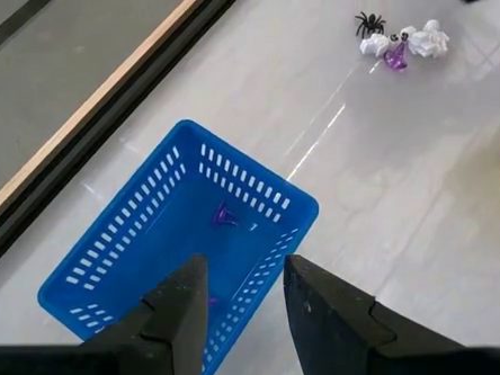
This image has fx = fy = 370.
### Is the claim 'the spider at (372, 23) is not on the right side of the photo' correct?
no

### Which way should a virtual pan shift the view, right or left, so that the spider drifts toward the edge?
left

